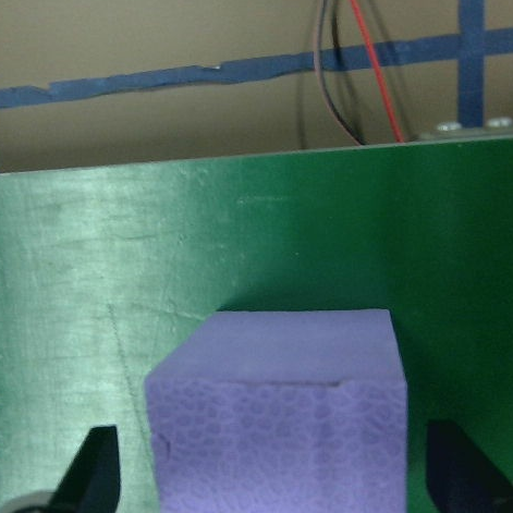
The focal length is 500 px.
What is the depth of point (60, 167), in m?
0.262
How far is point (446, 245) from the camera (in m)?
0.159
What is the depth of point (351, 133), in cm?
21.4
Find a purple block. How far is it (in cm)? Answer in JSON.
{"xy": [278, 414], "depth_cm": 12.1}
